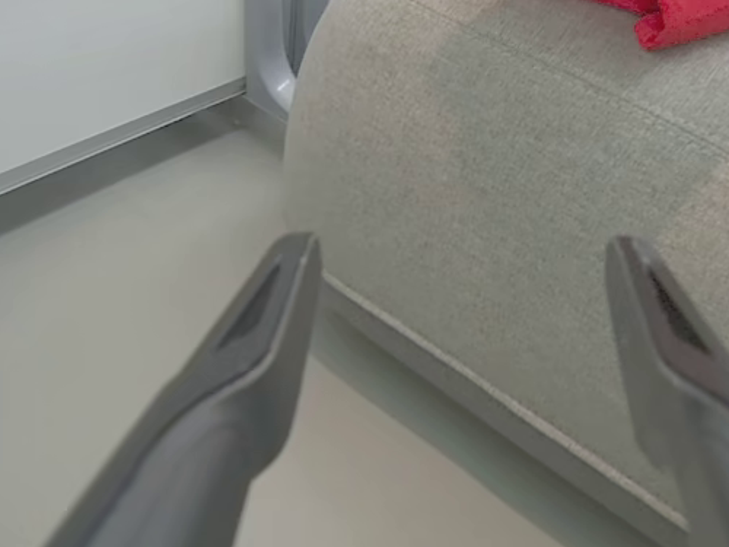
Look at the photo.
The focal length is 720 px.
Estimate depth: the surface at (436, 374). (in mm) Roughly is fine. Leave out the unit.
524
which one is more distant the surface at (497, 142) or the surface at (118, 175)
surface at (118, 175)
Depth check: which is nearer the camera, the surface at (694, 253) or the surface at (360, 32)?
surface at (694, 253)
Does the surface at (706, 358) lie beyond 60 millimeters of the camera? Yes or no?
yes
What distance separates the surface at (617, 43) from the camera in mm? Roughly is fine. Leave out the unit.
361
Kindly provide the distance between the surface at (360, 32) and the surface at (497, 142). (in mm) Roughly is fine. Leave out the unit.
116
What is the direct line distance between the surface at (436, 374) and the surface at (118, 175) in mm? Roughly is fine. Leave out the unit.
424
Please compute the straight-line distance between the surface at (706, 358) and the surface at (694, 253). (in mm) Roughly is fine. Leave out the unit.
285
